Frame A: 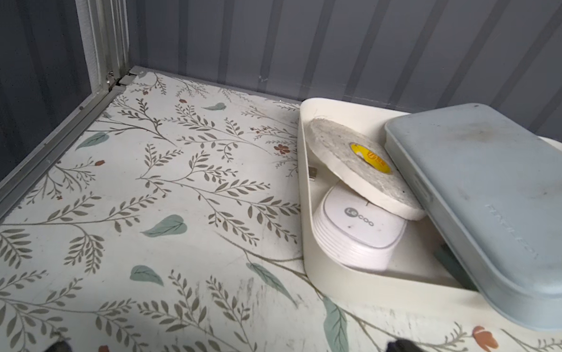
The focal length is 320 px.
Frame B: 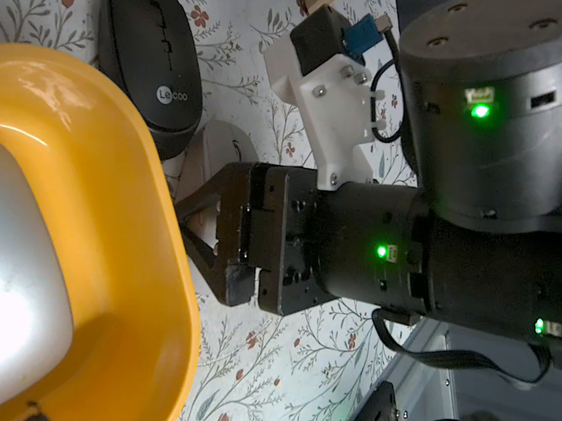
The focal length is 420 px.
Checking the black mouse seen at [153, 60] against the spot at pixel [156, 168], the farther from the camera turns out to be the black mouse seen at [153, 60].
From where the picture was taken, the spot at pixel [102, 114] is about 0.170 m away.
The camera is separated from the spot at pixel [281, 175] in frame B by 0.186 m.
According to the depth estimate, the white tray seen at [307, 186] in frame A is 0.231 m from the camera.
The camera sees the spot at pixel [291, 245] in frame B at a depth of 0.191 m.
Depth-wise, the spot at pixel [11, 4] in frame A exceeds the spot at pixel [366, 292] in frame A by 0.036 m.
